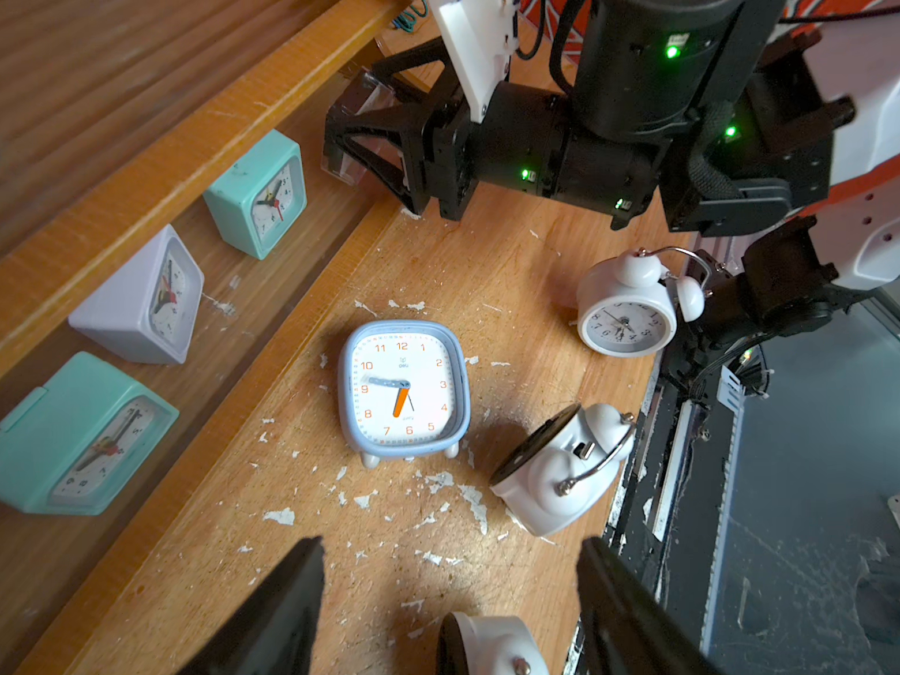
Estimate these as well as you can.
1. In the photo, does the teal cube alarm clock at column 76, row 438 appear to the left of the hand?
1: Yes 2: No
1
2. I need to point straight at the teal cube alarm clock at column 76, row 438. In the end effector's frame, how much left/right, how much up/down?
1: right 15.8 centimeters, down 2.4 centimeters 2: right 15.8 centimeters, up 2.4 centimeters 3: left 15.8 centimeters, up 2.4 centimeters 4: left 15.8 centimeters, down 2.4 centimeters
4
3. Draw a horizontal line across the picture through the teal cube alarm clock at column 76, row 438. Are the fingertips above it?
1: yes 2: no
2
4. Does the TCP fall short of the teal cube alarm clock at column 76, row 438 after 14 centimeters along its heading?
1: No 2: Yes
1
